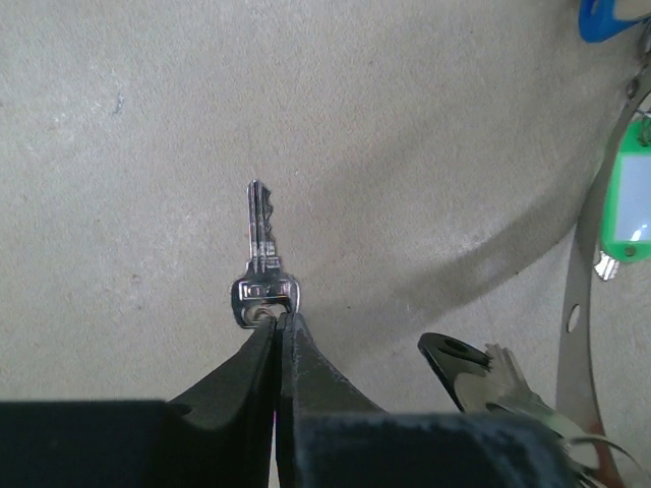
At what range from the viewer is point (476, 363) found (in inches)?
6.39

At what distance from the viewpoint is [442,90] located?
149 millimetres

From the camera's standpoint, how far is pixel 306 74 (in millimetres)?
147

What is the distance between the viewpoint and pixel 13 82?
14.4 cm

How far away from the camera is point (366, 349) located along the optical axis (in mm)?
164

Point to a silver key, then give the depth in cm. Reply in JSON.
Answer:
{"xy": [261, 249], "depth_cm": 15.6}

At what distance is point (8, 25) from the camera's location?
0.461 ft

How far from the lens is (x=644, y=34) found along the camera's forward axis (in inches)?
5.83

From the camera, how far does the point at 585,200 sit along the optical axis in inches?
6.18

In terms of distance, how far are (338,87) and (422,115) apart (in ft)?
0.099

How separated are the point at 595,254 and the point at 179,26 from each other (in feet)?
0.542

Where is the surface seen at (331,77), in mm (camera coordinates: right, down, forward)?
(2, -56, 147)

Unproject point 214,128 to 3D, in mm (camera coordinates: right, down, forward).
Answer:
(-38, -40, 149)

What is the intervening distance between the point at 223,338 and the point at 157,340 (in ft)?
0.082

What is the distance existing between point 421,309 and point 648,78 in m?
0.109
